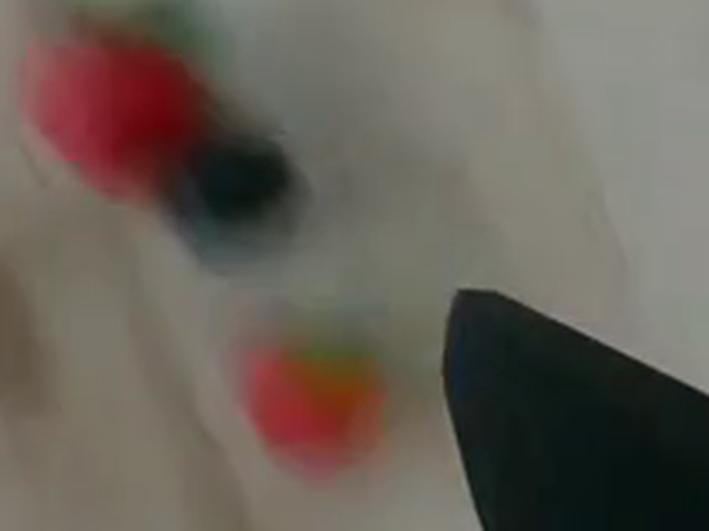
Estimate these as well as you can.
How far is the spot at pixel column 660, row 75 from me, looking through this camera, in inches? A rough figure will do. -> The spot at pixel column 660, row 75 sits about 9 in away.
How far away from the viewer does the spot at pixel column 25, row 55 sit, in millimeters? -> That's 214 mm.
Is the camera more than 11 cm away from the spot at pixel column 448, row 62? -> yes
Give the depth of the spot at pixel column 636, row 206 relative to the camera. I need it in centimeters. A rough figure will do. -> 22 cm, roughly.
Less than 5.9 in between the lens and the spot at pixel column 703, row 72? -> no
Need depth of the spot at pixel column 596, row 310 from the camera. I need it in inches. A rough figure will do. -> I'd estimate 9 in.
